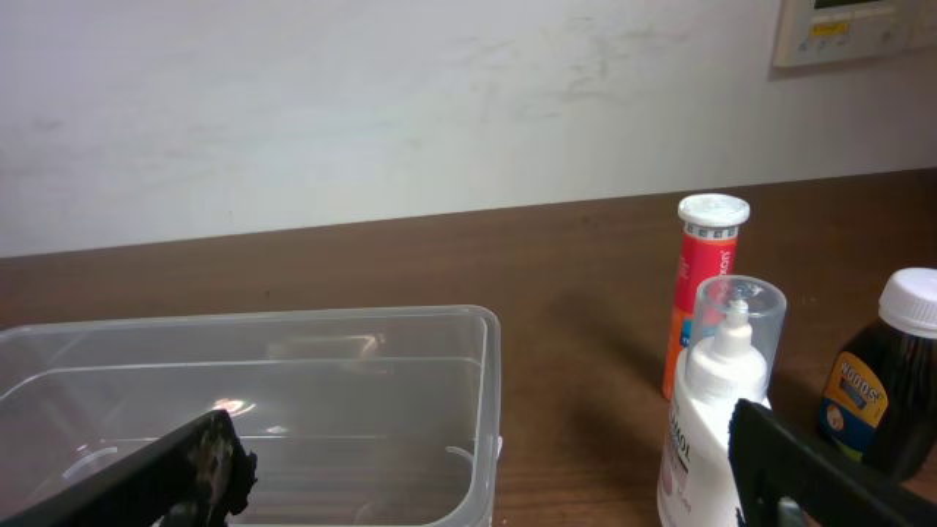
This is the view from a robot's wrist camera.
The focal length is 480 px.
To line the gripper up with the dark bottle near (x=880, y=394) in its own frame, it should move 0.203 m to the right and 0.084 m down.
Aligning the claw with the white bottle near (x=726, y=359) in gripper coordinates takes 0.102 m to the right and 0.040 m down.
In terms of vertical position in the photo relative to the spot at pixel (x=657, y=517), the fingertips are further up.
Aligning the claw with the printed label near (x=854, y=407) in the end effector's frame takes 0.203 m to the right and 0.100 m down.
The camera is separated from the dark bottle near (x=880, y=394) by 0.230 m.
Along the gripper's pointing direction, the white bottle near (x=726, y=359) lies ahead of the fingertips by 0.081 m.
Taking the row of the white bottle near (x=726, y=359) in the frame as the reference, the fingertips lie below it.
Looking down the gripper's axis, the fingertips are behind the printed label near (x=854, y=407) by 0.122 m.
